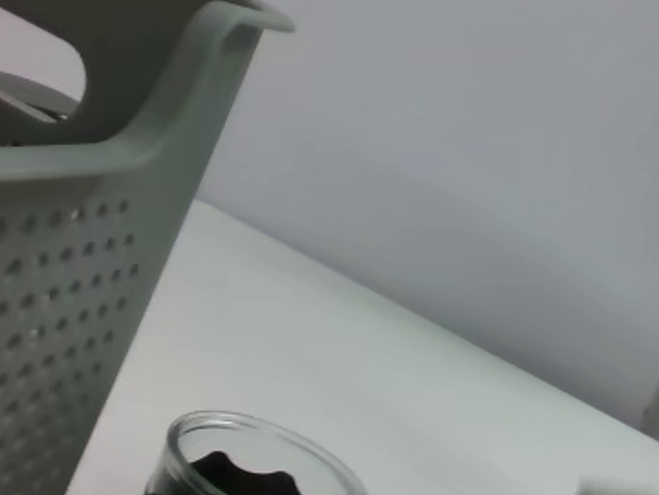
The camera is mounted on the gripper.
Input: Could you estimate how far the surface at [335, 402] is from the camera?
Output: It's roughly 23.9 in from the lens.
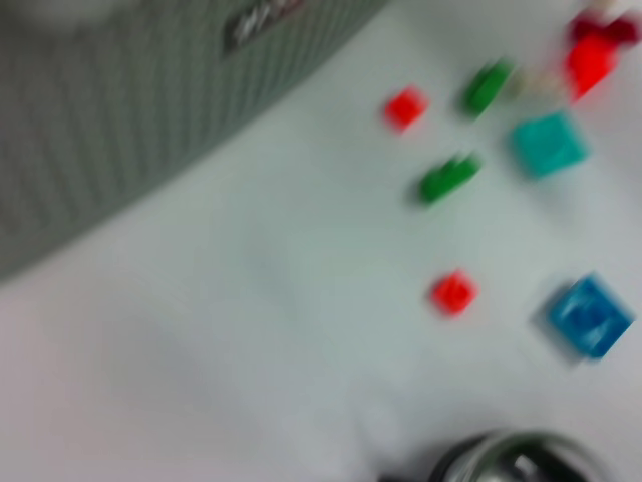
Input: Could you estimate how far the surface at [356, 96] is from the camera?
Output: It's roughly 12.7 in from the lens.
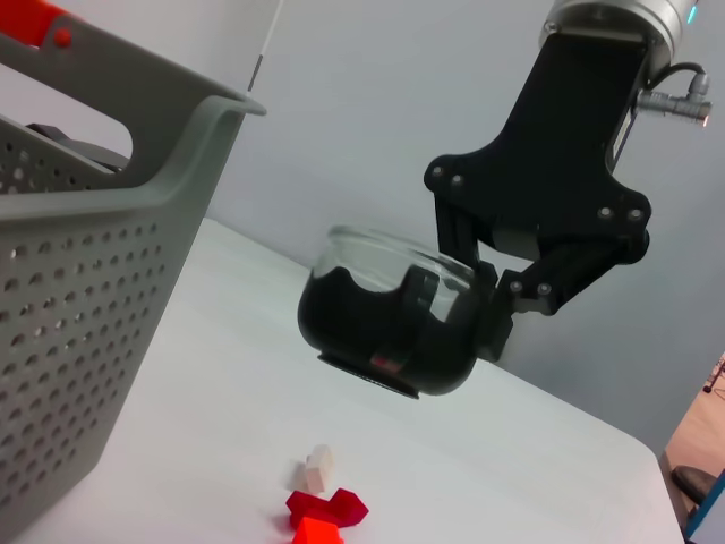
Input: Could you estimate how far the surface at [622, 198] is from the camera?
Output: It's roughly 10.0 in from the lens.
